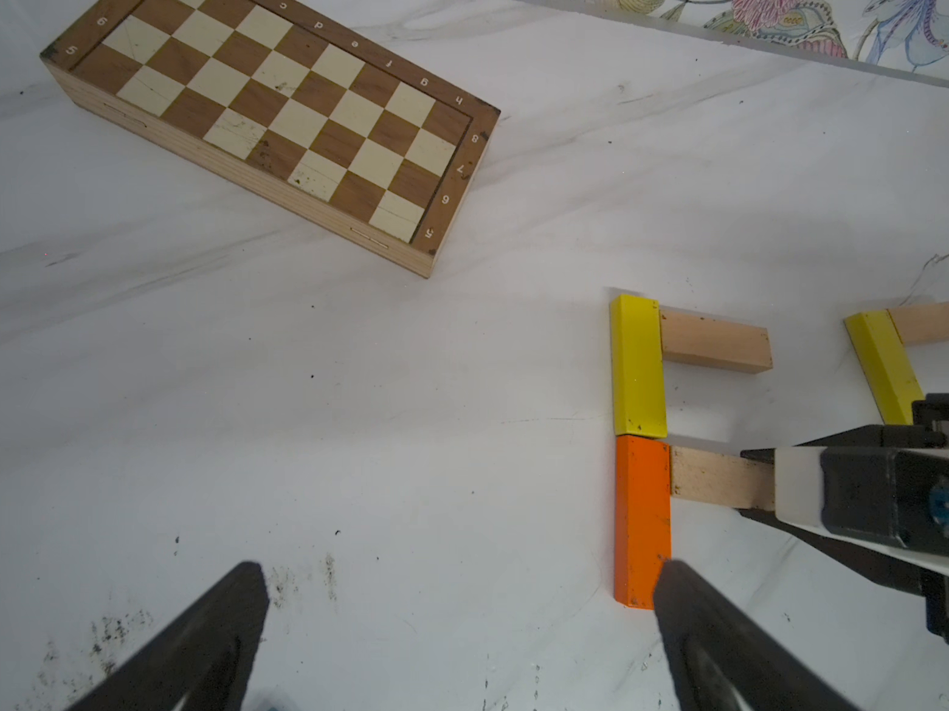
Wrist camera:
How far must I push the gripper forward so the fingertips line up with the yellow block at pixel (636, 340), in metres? Estimated 0.184 metres.
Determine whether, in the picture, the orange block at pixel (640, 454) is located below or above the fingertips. In the picture, the orange block at pixel (640, 454) is above the fingertips.
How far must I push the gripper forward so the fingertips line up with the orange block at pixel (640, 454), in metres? Estimated 0.135 metres.
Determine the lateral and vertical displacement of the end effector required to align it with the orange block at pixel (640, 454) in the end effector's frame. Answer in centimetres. Go 10.9 centimetres right and 7.5 centimetres down.
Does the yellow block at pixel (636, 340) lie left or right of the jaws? For the yellow block at pixel (636, 340), it's right.
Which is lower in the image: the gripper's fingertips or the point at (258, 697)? The point at (258, 697) is lower in the image.
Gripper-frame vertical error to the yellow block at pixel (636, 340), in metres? It's 0.026 metres down.
